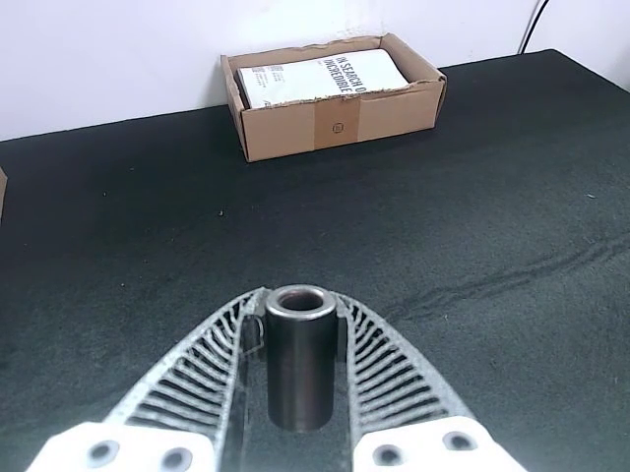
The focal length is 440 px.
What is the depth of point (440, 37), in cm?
49.4
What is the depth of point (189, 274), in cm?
29.9
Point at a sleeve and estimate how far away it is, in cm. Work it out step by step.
Position in the image: (299, 374)
Edges: (301, 285), (301, 432)
Apparent size = 432 - 285 = 147 px
Real size: about 4.1 cm
Depth = focal length * real size / apparent size = 440 * 4.1 / 147 = 12.3 cm
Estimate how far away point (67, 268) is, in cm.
30.1
